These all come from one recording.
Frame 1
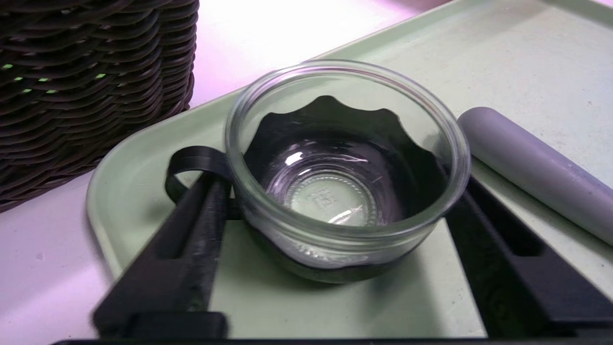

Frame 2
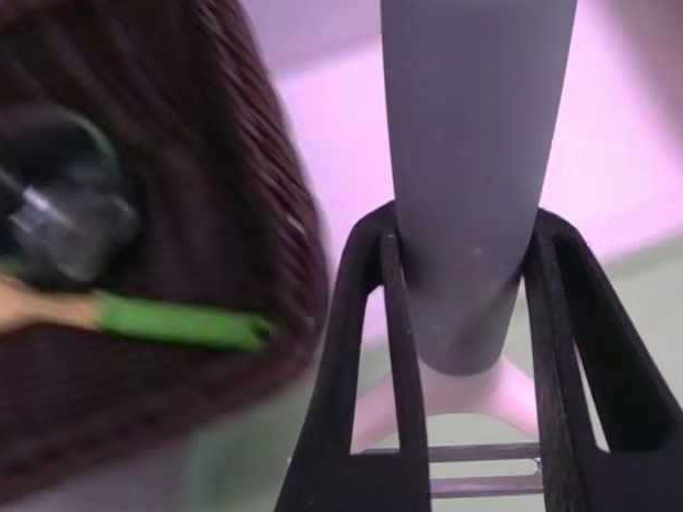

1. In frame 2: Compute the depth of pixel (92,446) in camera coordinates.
It's about 22.4 centimetres away.
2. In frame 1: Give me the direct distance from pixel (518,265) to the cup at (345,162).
Straight line: 7.5 centimetres.
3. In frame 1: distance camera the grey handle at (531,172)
Roughly 13.7 centimetres from the viewpoint.
